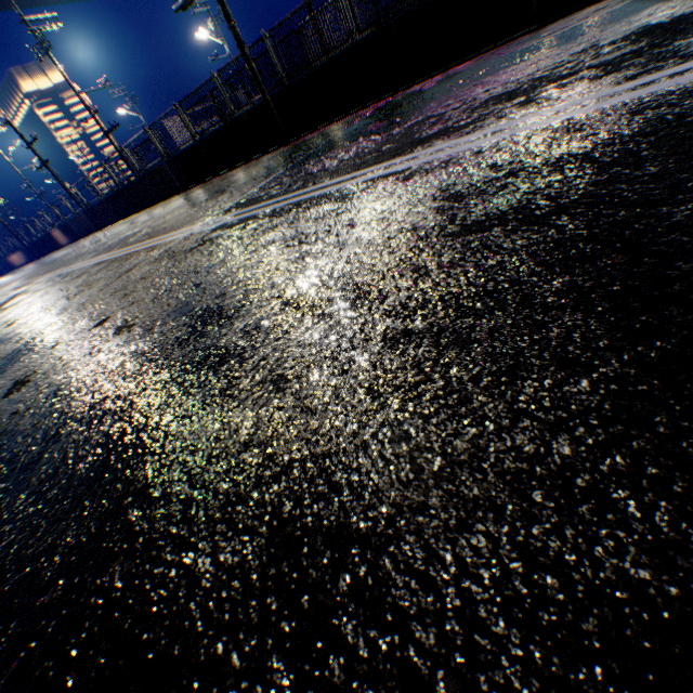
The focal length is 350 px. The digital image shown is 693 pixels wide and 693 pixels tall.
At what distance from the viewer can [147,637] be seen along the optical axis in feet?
2.22

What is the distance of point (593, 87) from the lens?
2303mm

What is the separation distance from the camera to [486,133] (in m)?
2.50

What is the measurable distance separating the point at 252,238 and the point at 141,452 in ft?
7.21

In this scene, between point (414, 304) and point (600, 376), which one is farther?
point (414, 304)

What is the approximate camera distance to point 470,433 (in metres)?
0.73

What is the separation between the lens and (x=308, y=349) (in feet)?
4.09

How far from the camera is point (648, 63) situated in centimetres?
222

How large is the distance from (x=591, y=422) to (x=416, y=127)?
4.21 meters

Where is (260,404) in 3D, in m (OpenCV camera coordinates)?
(-0.28, 0.19, 1.11)

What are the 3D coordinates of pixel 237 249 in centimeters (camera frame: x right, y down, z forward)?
(-91, -81, 288)

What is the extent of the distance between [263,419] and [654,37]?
13.2 ft

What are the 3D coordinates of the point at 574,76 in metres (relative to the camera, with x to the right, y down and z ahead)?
(1.81, -2.14, 2.75)

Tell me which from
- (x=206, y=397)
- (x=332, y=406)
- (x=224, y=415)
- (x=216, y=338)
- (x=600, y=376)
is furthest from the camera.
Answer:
(x=216, y=338)

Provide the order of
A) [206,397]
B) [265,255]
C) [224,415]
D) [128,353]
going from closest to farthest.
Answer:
[224,415] < [206,397] < [128,353] < [265,255]

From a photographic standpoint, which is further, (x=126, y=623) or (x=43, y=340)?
(x=43, y=340)

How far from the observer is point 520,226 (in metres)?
1.30

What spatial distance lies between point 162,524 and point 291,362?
59 cm

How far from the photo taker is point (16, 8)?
16.6m

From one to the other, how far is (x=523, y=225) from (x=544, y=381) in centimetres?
79

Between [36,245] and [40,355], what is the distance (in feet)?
122

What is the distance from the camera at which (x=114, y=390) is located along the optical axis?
1.67m

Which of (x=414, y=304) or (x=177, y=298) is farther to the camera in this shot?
(x=177, y=298)
